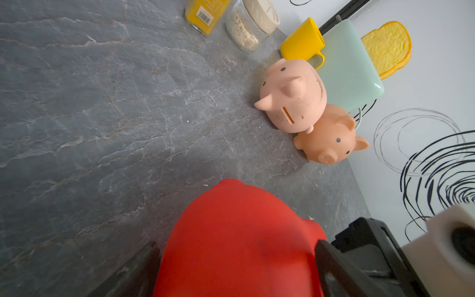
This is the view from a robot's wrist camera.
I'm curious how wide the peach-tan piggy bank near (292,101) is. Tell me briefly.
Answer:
roughly 10.5 cm
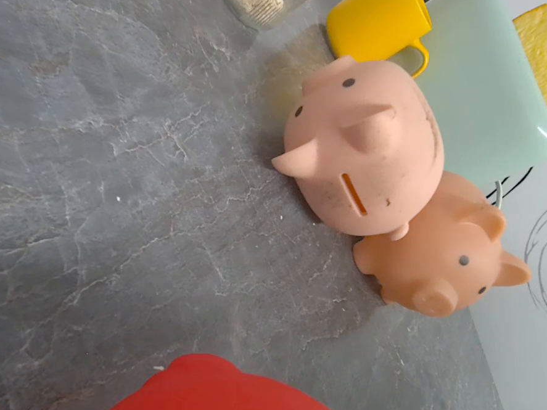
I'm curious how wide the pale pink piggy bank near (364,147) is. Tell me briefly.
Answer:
roughly 10.5 cm
